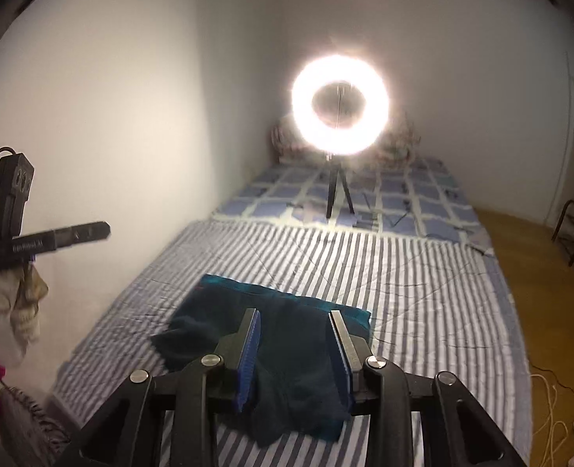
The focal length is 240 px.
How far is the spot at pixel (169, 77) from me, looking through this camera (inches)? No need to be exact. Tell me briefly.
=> The camera is 24 in from the spot at pixel (169, 77).
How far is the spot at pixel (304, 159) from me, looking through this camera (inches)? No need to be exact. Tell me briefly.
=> The camera is 48 in from the spot at pixel (304, 159).
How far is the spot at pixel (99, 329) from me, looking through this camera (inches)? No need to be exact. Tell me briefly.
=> The camera is 16 in from the spot at pixel (99, 329).
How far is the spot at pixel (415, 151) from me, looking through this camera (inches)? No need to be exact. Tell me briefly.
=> The camera is 41 in from the spot at pixel (415, 151).
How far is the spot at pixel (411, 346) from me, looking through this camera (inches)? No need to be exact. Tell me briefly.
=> The camera is 14 in from the spot at pixel (411, 346).
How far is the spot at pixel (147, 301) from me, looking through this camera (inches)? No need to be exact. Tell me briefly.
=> The camera is 19 in from the spot at pixel (147, 301).
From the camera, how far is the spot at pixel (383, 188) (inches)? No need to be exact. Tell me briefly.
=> The camera is 36 in from the spot at pixel (383, 188).
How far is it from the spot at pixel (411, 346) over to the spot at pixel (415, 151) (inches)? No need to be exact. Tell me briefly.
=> Roughly 40 in.
